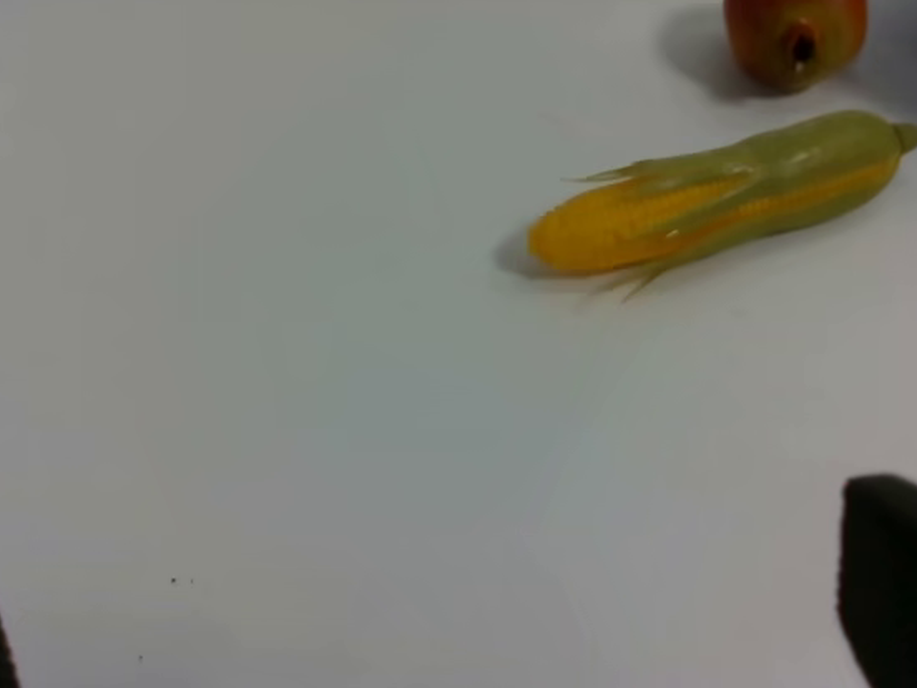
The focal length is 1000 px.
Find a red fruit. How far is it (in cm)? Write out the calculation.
Pixel: (794, 4)
Edges: (725, 11), (866, 11)
Size in pixels = 866 - 725 = 141 px
Real size ≈ 6.5 cm
Distance from the camera = focal length * real size / size in pixels = 1000 * 6.5 / 141 = 46.1 cm
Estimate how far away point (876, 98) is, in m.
0.515
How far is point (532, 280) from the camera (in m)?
0.439
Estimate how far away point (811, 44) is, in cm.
47.5
